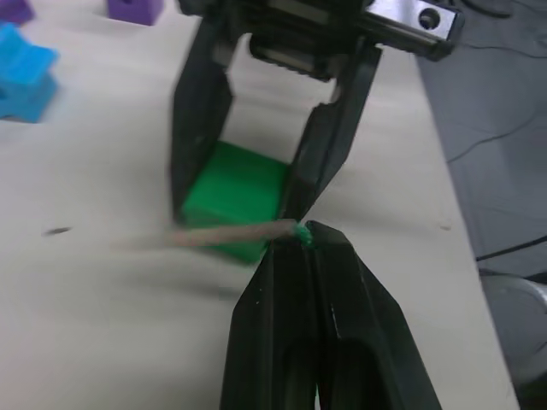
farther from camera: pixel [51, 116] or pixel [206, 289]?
Pixel [51, 116] is more distant.
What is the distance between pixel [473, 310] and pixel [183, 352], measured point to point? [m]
I'd say 0.107 metres.
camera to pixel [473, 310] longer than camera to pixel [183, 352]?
Yes.
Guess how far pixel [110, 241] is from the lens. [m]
Around 0.122 metres.
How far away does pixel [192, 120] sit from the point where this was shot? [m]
Pixel [192, 120] sits about 0.110 metres away.
